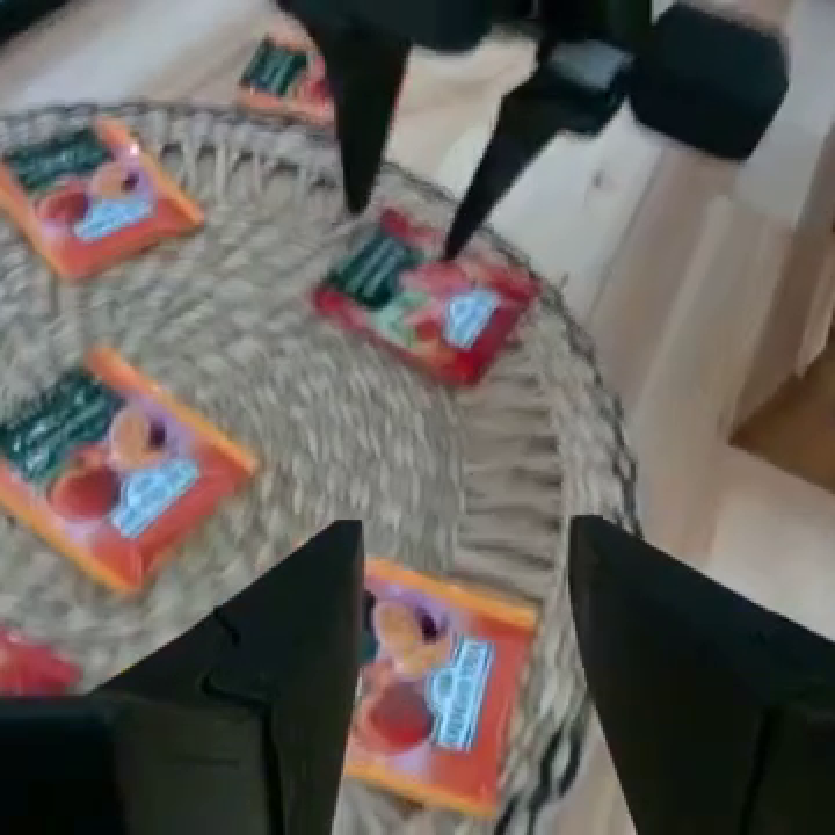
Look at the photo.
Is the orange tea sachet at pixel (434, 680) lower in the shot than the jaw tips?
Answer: yes
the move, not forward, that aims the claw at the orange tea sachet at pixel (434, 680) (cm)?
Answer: 0.1 to the left, 9.4 down
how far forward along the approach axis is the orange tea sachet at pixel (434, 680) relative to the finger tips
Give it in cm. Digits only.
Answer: 8.9
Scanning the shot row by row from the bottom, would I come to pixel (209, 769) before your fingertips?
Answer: yes
